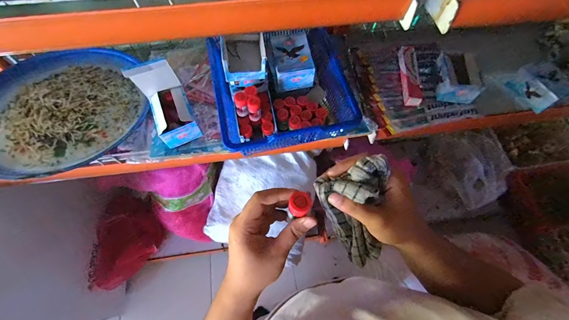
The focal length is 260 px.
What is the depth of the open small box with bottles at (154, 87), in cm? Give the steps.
Edges: (143, 63), (188, 142)
Physical size ≈ 17.9 cm
Apparent size = √((188 - 143)² + (142 - 63)²) = 91 px
Distance = focal length · physical size / apparent size = 260 · 17.9 / 91 = 51.1 cm
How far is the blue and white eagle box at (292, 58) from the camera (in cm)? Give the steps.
Edges: (283, 33), (294, 90)
Physical size ≈ 12.2 cm
Apparent size = √((294 - 283)² + (90 - 33)²) = 58 px
Distance = focal length · physical size / apparent size = 260 · 12.2 / 58 = 54.7 cm
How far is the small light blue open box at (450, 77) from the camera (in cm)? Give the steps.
Edges: (462, 55), (462, 104)
Physical size ≈ 11.0 cm
Apparent size = 104 - 55 = 49 px
Distance = focal length · physical size / apparent size = 260 · 11.0 / 49 = 58.4 cm
